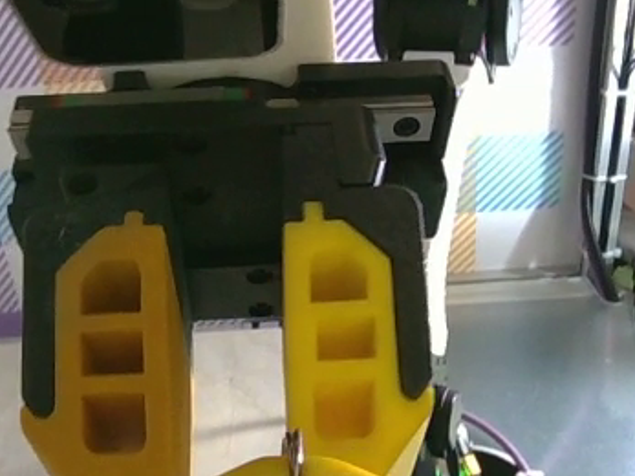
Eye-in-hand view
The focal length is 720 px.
nearer to lens (point 204,270 / point 70,226): Point 70,226
point 15,445 vs point 37,359 farther: Point 15,445
camera depth of point 445,88: 0.159 m
d(point 313,319, point 70,226): 0.049 m
distance camera to point 313,319: 0.129 m
d(point 105,220, point 445,88): 0.078 m
